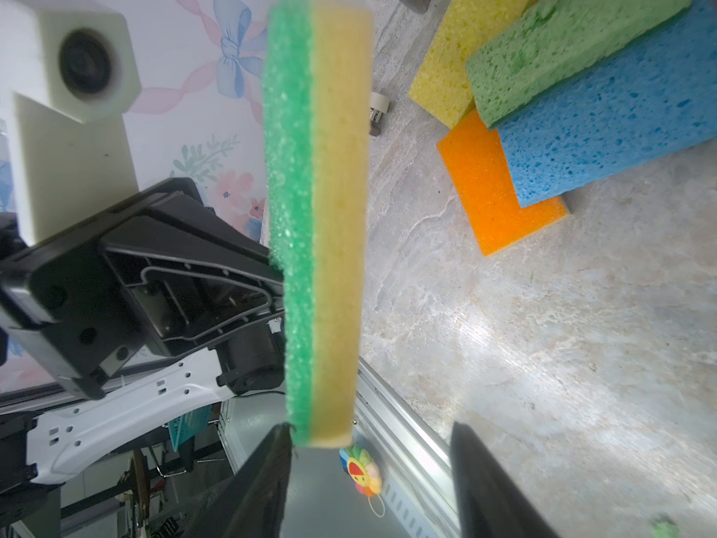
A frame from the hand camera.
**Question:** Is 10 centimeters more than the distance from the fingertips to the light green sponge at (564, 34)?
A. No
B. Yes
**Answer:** A

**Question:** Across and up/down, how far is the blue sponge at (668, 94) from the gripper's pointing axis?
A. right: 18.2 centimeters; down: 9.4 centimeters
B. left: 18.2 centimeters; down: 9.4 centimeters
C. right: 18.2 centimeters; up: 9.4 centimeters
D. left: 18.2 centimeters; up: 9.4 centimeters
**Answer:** C

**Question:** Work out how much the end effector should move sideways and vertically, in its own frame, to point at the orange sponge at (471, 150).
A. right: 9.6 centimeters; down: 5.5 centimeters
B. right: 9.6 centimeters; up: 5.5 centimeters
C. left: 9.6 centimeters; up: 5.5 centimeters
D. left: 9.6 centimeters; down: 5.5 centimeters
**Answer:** B

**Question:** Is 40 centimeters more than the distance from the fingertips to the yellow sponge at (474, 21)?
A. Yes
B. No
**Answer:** A

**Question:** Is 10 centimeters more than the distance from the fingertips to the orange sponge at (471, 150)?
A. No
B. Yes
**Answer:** A

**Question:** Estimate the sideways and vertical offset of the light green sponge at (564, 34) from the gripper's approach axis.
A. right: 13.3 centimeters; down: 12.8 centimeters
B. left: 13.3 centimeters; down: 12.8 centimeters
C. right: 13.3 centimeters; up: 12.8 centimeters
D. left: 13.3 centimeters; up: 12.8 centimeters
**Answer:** C

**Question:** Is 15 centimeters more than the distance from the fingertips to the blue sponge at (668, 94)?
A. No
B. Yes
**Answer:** A

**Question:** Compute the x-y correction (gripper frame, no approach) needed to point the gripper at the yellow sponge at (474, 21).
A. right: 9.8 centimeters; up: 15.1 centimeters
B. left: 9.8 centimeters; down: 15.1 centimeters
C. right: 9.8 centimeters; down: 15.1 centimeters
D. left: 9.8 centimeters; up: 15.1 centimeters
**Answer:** A

